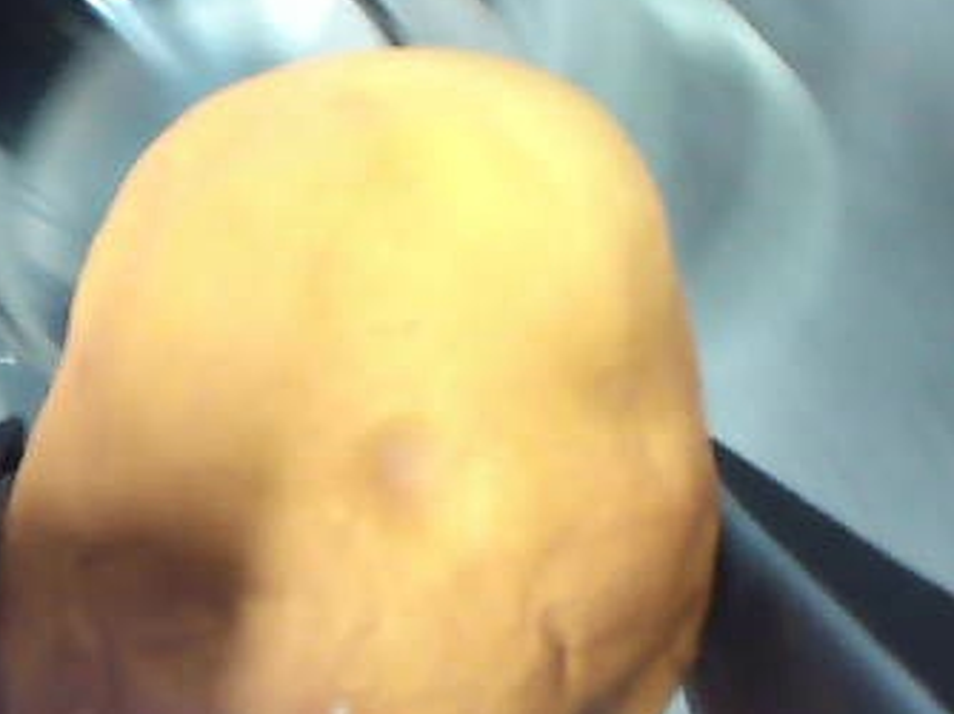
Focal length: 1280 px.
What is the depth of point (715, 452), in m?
0.120
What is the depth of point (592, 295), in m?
0.094
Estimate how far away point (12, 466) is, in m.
0.120
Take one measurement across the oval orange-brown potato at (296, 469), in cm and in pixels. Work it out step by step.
Actual size ≈ 5.6 cm
Edges: (24, 469), (712, 469)
Size in the image = 712 - 24 = 688 px
